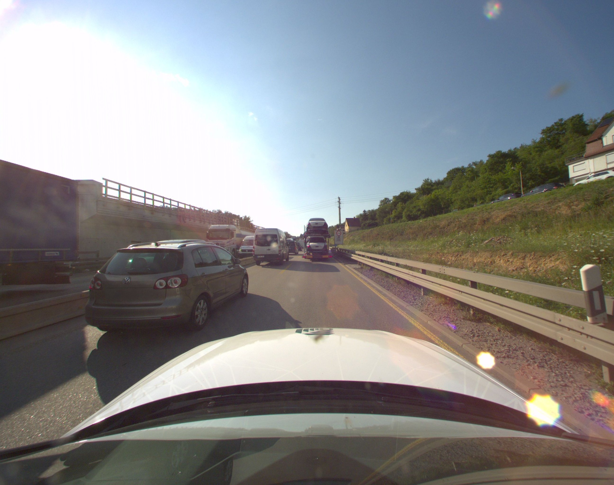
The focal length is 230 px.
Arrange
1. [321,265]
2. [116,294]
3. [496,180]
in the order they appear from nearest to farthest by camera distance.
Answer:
[116,294], [321,265], [496,180]

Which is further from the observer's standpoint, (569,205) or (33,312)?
(569,205)

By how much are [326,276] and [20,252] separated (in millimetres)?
10133

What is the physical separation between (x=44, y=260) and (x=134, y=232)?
52.6 feet

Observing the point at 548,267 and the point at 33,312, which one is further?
the point at 548,267

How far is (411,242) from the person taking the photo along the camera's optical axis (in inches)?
1528

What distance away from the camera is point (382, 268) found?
9.03 metres

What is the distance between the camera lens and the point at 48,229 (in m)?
7.66

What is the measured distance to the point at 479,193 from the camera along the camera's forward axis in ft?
191

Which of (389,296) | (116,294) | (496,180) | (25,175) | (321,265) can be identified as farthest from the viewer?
(496,180)

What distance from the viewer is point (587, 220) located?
55.8ft

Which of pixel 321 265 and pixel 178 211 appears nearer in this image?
pixel 321 265

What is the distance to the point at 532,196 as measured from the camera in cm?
2943

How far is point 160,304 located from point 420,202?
78.2 metres

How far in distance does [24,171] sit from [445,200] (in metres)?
78.2

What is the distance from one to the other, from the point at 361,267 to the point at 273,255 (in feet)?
19.0

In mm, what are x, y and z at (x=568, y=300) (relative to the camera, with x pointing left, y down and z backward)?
(-6571, 1504, -5868)

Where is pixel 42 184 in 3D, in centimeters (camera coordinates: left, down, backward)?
(879, -183, -750)

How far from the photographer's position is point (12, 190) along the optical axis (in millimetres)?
6735

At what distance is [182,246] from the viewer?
13.6 ft

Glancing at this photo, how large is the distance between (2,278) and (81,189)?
3771 millimetres

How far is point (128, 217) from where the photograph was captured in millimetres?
19490

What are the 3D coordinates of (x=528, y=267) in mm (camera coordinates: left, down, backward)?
(-8540, 1001, -9035)
